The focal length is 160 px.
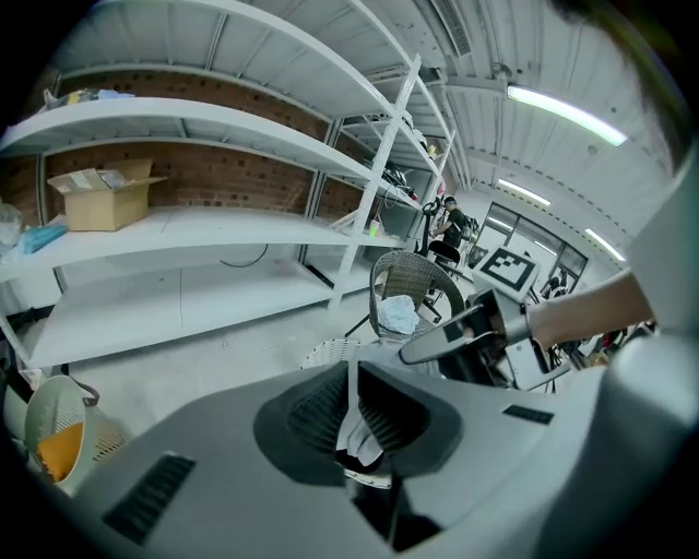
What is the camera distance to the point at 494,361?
13.5 cm

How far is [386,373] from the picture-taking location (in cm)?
8.4

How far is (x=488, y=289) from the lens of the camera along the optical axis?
14.5 centimetres

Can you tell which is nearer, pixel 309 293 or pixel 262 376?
pixel 262 376

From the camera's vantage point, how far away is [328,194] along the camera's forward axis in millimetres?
1484

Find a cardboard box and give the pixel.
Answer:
[103,197]

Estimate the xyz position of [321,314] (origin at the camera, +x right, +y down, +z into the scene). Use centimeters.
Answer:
(-21.1, 25.9, 121.7)

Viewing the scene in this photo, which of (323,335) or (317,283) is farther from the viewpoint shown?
(317,283)

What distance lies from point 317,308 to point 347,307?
28.0cm

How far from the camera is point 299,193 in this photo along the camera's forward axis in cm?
128.8

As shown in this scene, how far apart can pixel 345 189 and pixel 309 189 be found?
433 millimetres

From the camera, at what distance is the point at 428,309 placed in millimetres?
1884

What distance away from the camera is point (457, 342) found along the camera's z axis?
0.483 ft

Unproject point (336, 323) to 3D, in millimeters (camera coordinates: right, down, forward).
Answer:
(-95, 319, 1193)

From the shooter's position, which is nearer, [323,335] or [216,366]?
[216,366]

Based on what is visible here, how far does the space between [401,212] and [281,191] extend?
137.1cm

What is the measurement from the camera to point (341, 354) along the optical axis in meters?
0.565

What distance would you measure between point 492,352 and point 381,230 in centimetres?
136.0
